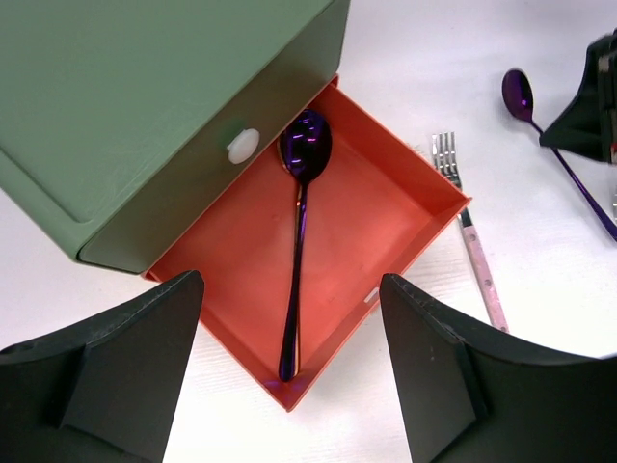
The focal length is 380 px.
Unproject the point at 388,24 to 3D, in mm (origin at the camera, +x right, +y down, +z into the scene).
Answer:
(99, -252, 442)

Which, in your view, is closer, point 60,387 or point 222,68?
point 60,387

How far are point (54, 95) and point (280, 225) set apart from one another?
174mm

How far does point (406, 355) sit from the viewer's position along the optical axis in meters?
0.114

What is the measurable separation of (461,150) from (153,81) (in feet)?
1.087

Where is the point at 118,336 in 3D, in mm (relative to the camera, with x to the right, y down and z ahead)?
(-42, 22, 85)

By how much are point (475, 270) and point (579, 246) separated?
0.114 m

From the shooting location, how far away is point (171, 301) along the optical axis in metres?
0.118

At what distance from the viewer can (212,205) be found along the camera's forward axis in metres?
0.305

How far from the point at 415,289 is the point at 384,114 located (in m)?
0.333

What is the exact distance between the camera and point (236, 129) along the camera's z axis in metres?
0.195

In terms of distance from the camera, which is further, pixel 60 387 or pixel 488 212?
pixel 488 212

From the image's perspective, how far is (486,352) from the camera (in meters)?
0.071

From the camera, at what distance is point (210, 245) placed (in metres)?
0.300

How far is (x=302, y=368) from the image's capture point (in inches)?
11.18

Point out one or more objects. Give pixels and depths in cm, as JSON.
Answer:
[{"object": "pink-handled fork", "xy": [472, 246], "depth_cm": 36.9}]

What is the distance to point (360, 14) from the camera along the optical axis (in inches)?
17.54

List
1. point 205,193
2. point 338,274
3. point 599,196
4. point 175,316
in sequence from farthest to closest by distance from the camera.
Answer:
point 599,196, point 338,274, point 205,193, point 175,316
